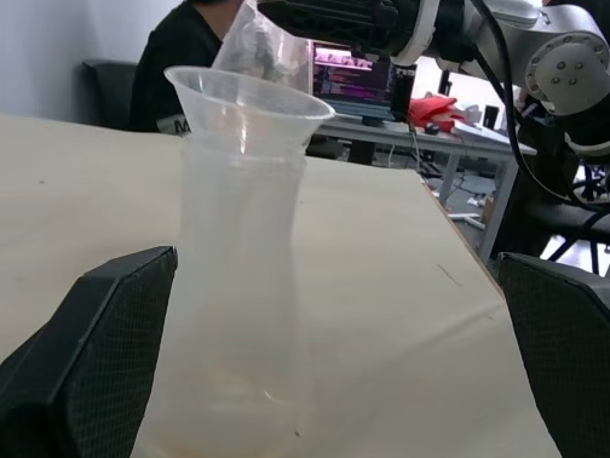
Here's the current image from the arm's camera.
1. What's the camera depth reading for the surface at (586, 398) in centimetres?
~7.0cm
2. Give the depth of the surface at (554, 280) relative to the camera. [centimetres]
~8.1cm
3. Where along the depth axis is the surface at (151, 288), counting from the camera in centimetres?
~8.6cm
4. At what distance from the camera does the surface at (547, 424) appear in centimetres?
~8.2cm
5. Is distance camera to the surface at (108, 291) smaller than 4cm?
nope
6. how far away is the surface at (564, 138) from the surface at (151, 288)
[centimetres]
~35.6cm
7. Less than 80cm from the camera: is that where the surface at (564, 138) is?
yep
8. What's the as-the-crow-flies distance from the surface at (547, 424) to the surface at (541, 341) in centimetres?
~1.5cm
